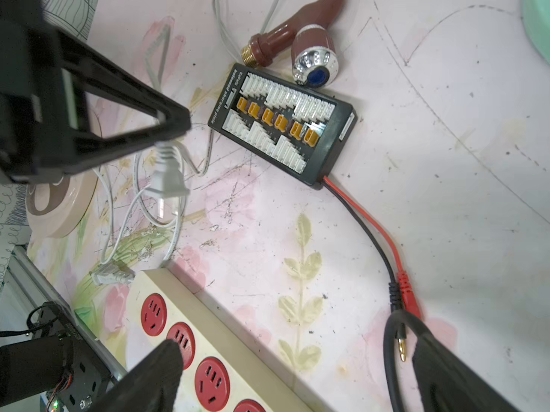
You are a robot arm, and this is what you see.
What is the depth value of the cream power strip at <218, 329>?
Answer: 23.7 cm
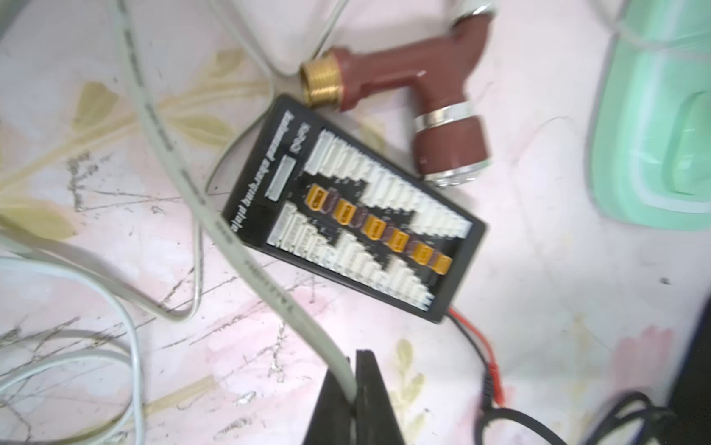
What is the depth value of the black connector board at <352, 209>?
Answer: 14.8 cm
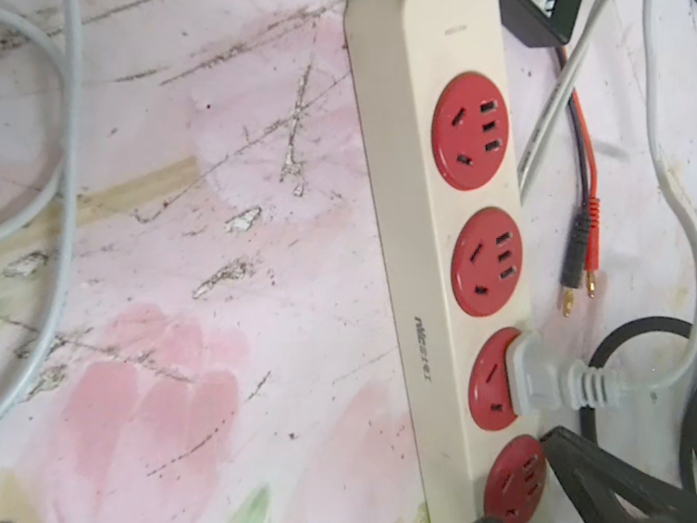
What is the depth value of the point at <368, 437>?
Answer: 24.7 cm
